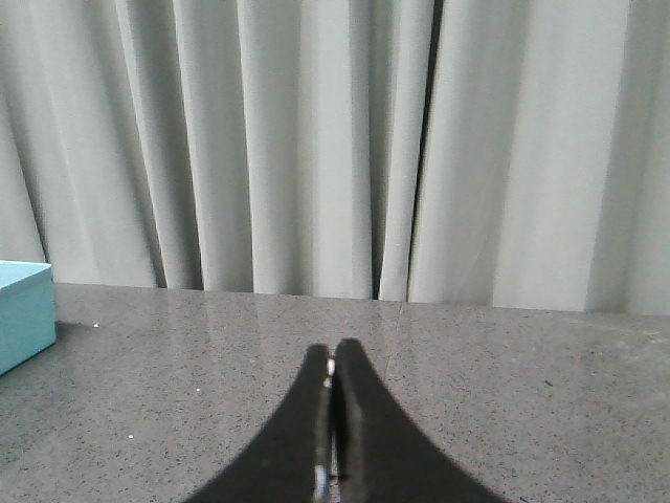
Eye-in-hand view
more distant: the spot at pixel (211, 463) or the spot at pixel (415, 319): spot at pixel (415, 319)
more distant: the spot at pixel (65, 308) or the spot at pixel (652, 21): spot at pixel (65, 308)
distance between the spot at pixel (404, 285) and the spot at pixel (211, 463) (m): 0.399
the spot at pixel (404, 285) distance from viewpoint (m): 0.757
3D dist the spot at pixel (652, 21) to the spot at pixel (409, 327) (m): 0.461
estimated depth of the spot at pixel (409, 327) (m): 0.672
